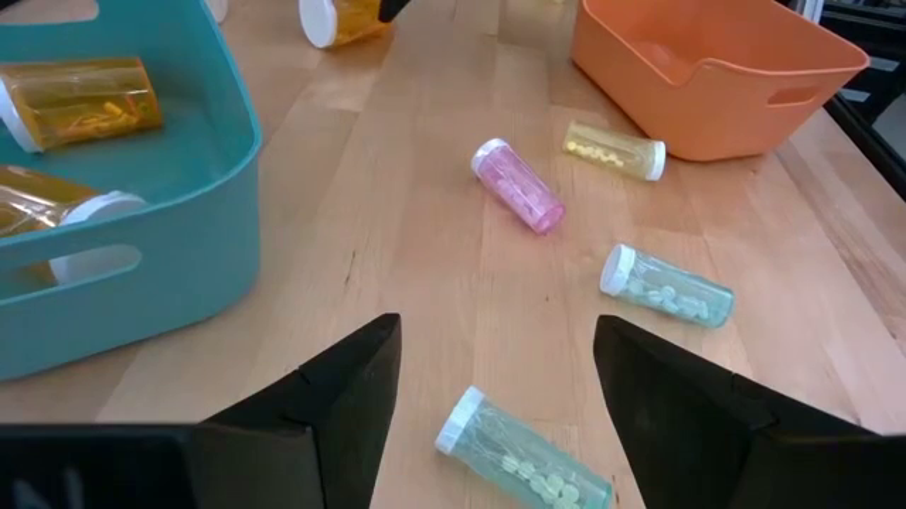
Prompt: Looking at the wrist camera feed, what's the up/down separation between the white cap at (463,410) and the gripper's pointing line? A rough figure will do.
Response: Down 60 mm

Prompt: Looking at the wrist camera feed, what's the up/down separation between the teal bin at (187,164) and the gripper's pointing line? A rough figure will do.
Response: Up 16 mm

Prompt: Looking at the wrist camera feed, what's the up/down separation between the yellow bottle at (71,101) and the gripper's pointing line? A rough figure will do.
Response: Up 53 mm

Prompt: Left or right: where is the yellow bottle at (71,101) relative to the jaws?
Response: Left

Prompt: What's the along-axis gap between the gripper tips and the yellow bottle at (71,101)? A rough figure will do.
Response: 163 mm

Prompt: What is the lateral distance, with direction, from the gripper tips to the teal bin? A rough figure will do.
Response: Left 172 mm

Prompt: How deep is the teal bin relative to the fingertips, in the gripper's pointing direction? A rough figure will do.
Response: 178 mm

